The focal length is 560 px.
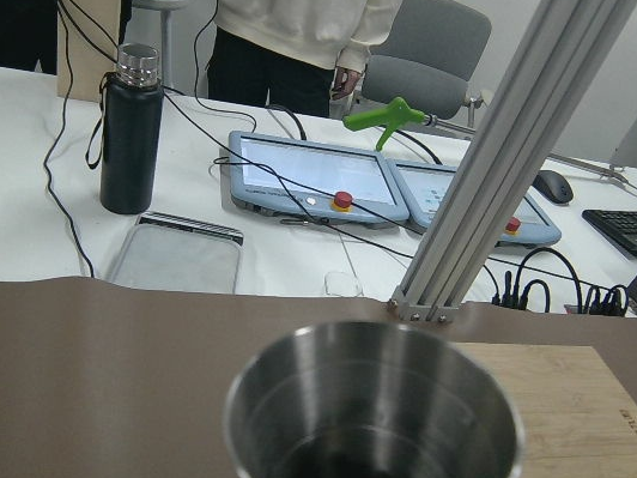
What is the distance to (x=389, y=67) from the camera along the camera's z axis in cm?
212.1

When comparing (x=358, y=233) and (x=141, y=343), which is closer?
(x=141, y=343)

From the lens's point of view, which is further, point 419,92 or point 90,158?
point 419,92

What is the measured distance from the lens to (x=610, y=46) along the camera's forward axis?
43.1cm

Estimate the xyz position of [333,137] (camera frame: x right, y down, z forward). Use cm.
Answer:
(2.8, -19.3, 105.8)

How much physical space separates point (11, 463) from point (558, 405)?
459mm

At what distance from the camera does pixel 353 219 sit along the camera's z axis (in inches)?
34.07

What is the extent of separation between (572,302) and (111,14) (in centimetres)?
85.9

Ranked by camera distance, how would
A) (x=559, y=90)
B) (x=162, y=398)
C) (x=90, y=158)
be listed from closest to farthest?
(x=162, y=398) → (x=559, y=90) → (x=90, y=158)

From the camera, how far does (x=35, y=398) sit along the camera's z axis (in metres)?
0.391

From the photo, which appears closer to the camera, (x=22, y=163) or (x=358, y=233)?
(x=22, y=163)

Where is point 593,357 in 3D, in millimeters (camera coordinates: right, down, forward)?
(305, 132, 626)

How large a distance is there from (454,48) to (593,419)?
6.237ft

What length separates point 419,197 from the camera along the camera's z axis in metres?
0.968

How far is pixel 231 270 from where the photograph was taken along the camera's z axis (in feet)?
2.235

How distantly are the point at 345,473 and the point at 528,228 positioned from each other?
78.3cm

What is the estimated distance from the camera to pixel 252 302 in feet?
1.746

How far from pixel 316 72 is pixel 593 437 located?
1.114 metres

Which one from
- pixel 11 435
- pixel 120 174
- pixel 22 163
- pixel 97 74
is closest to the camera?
pixel 11 435

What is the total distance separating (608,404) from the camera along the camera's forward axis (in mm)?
553

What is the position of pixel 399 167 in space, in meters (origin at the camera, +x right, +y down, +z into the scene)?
(0.149, -0.133, 1.031)

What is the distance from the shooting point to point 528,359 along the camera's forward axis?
56.8 cm
